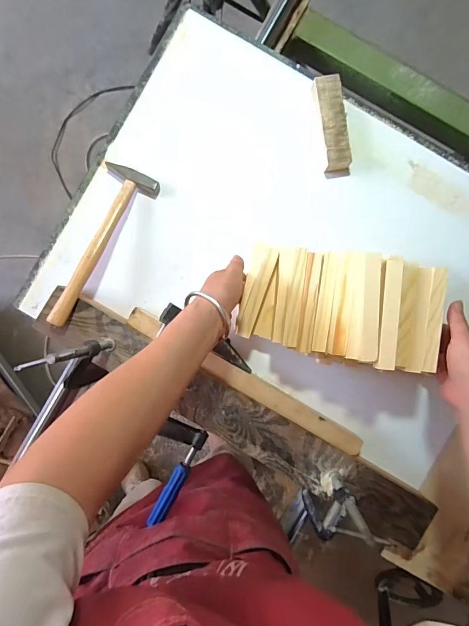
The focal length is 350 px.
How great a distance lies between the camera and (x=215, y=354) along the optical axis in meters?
0.553

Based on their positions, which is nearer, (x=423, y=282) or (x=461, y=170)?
(x=423, y=282)

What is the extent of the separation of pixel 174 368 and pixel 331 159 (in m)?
0.424

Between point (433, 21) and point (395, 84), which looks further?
point (433, 21)

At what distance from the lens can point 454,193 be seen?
1.937ft

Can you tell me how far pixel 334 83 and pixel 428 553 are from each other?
797mm

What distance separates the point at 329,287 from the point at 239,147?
0.322m

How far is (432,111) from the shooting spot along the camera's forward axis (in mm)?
675

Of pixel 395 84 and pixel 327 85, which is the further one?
pixel 395 84

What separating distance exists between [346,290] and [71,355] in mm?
358

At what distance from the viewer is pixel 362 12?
1.310m

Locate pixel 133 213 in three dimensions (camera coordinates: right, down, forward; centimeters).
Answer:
(-16.9, -16.6, 58.4)

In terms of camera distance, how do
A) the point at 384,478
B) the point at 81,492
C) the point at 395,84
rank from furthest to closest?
the point at 395,84
the point at 384,478
the point at 81,492

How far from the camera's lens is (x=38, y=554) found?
0.716 feet

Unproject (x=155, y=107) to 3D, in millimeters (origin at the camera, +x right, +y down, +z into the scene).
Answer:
(-135, -350, 596)

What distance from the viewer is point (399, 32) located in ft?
4.405

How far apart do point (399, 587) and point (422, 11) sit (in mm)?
1813

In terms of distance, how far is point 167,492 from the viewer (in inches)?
22.11

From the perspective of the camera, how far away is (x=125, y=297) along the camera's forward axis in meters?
0.588

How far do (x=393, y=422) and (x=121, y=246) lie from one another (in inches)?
21.82

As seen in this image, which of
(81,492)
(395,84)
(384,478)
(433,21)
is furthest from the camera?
(433,21)

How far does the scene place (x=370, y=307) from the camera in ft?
1.485

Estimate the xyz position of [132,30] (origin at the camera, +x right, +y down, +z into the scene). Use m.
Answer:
(-0.381, -1.057, 1.310)
